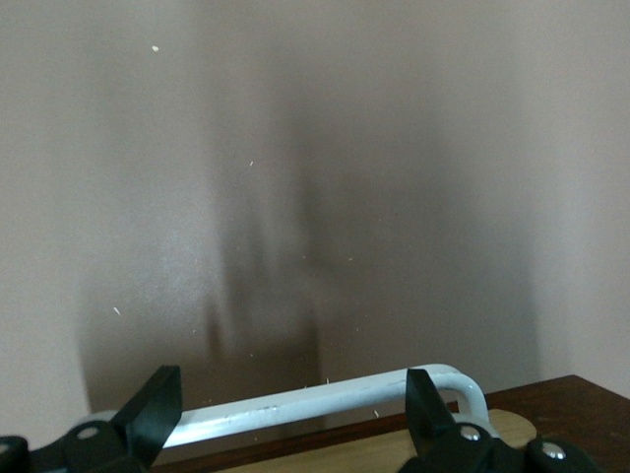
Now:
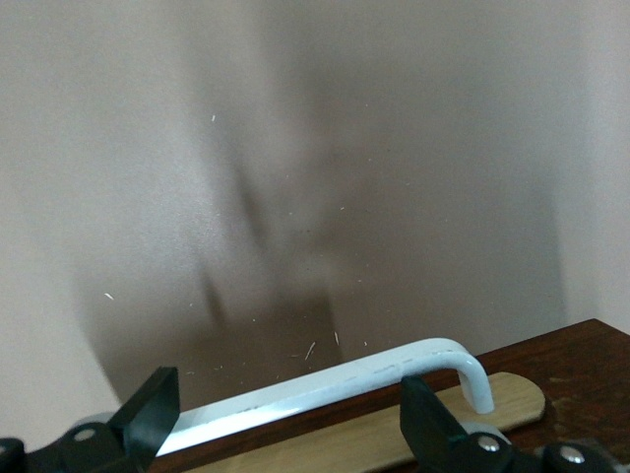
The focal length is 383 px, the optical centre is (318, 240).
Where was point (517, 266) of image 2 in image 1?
[499, 335]
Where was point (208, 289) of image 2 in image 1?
[212, 318]
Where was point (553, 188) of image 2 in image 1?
[533, 268]
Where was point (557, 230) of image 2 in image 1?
[535, 306]
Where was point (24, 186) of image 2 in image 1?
[64, 195]
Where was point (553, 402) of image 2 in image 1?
[543, 435]
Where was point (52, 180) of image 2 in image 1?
[92, 194]
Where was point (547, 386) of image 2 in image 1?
[537, 423]
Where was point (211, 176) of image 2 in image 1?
[237, 213]
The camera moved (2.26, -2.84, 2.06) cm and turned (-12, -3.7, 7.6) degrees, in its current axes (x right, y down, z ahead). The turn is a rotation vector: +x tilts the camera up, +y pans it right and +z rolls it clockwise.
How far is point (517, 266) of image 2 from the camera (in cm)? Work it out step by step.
Match in image 1: (499, 335)
Lens distortion: small
Corrected for the turn = (499, 335) rotated by (12, 3.7, -7.6) degrees = (532, 228)
Parallax in y = 228 - 266 = -38 px
Pixels from centre = 228 - 240 = -12 px
Depth = (focal length × move down - pixels from centre × move ahead) / parallax = (383 × (-2.84) - (-12) × 2.06) / (-38) = (-1087.72 - (-24.72)) / (-38) = -1063 / (-38) = 28.0 cm
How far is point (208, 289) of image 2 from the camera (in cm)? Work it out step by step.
Match in image 1: (212, 318)
Lens distortion: small
Corrected for the turn = (212, 318) rotated by (12, 3.7, -7.6) degrees = (246, 248)
Parallax in y = 248 - 289 = -41 px
Pixels from centre = 248 - 240 = 8 px
Depth = (focal length × move down - pixels from centre × move ahead) / parallax = (383 × (-2.84) - 8 × 2.06) / (-41) = (-1087.72 - 16.48) / (-41) = -1104.2 / (-41) = 26.9 cm
